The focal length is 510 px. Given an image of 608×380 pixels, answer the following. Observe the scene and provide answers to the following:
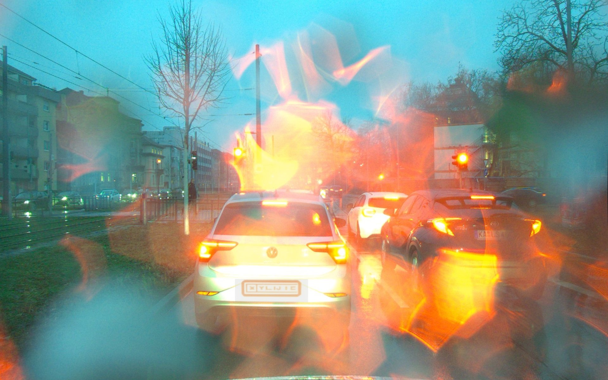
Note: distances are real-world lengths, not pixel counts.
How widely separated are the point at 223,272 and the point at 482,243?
3456 millimetres

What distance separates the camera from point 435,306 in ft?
21.9

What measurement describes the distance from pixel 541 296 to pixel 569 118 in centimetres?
901

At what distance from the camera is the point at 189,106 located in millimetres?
14348

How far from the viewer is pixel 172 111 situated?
46.6 feet

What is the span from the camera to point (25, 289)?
24.0 feet

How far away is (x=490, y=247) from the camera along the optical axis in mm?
6613

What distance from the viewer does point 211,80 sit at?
14.5 m

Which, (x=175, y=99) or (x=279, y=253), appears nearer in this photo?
(x=279, y=253)

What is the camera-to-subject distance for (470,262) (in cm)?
666

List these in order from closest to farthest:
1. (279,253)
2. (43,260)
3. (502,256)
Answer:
(279,253) < (502,256) < (43,260)

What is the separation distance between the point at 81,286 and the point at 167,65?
26.8 ft

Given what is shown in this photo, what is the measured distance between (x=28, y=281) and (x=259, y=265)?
473 centimetres

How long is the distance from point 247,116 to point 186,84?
59.1ft

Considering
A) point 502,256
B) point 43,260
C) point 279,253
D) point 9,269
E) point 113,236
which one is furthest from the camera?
point 113,236

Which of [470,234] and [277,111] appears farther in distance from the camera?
[277,111]

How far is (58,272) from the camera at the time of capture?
869 cm

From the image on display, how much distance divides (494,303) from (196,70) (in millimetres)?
10126

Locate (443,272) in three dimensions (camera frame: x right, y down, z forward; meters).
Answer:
(1.75, 1.07, 6.69)

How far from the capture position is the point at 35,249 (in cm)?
1207

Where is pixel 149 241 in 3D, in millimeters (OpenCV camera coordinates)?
(-4051, 1319, 12996)

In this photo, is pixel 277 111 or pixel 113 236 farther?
pixel 277 111

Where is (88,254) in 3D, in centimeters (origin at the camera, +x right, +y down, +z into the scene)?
(-475, 139, 1100)
